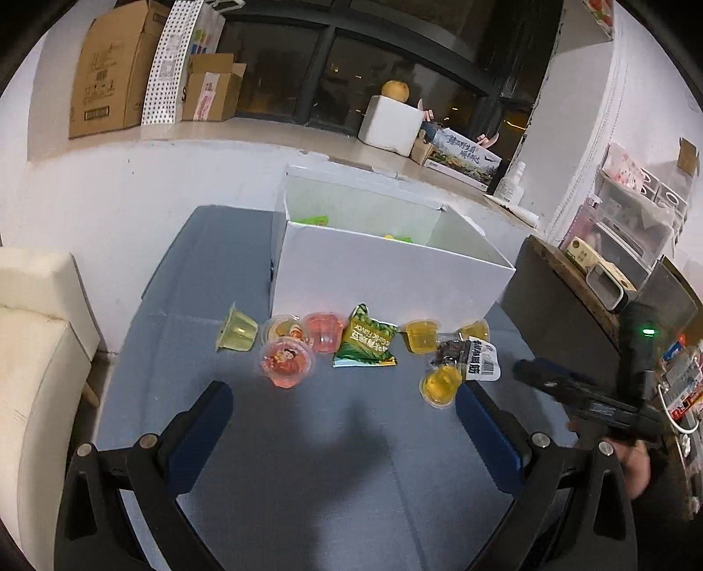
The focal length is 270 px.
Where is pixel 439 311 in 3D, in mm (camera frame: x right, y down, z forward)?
(113, 9, 316)

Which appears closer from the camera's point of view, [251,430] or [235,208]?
[251,430]

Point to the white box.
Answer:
(387, 281)

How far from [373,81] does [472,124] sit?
1.549 ft

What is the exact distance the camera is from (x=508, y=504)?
0.179m

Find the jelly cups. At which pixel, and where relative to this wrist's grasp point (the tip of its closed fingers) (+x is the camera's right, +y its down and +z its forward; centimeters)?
[288,362], offset (-4.8, 1.4, 8.9)

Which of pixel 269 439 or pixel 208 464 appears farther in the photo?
pixel 269 439

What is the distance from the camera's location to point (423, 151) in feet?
2.389

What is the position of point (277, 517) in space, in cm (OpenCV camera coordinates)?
(-4.9, 15.2, 14.4)

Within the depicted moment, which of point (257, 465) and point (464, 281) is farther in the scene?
point (464, 281)

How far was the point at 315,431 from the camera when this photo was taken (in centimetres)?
20.8

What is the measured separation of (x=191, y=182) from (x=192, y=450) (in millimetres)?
502

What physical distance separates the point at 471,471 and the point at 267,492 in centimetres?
19.0

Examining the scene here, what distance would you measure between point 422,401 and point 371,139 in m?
0.804

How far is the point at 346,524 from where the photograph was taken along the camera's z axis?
0.152m

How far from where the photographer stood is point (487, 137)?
77.1 cm

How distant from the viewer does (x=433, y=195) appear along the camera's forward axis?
1.743ft

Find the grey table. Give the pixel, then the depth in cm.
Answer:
(306, 439), 20.0 cm

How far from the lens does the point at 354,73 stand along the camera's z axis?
0.723m

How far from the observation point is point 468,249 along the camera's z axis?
0.390 metres
